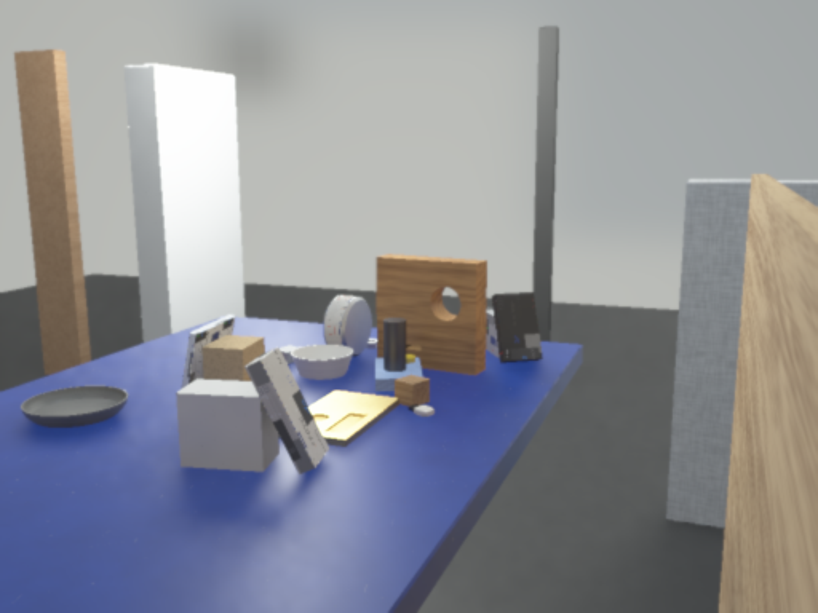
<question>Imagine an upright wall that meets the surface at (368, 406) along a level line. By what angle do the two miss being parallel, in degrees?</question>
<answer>Approximately 89 degrees</answer>
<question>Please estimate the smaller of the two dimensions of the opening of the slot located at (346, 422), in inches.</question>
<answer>Approximately 1 inch</answer>
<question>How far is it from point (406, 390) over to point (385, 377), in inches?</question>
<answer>Approximately 3 inches</answer>
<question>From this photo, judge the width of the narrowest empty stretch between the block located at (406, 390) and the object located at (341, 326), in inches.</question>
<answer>Approximately 7 inches</answer>
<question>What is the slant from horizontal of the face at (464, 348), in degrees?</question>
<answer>Approximately 90 degrees</answer>
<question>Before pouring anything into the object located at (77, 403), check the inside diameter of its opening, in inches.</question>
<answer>Approximately 4 inches</answer>
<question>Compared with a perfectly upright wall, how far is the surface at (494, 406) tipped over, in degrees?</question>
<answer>Approximately 90 degrees</answer>
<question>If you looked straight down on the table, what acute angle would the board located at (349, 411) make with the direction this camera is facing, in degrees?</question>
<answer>Approximately 21 degrees</answer>
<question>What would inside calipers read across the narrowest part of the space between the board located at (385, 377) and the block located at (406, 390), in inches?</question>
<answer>Approximately 1 inch</answer>
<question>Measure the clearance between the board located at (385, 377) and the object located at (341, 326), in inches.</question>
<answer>Approximately 2 inches</answer>
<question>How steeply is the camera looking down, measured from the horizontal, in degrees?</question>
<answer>Approximately 11 degrees</answer>
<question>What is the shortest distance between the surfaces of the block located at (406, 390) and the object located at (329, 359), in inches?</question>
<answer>Approximately 5 inches</answer>
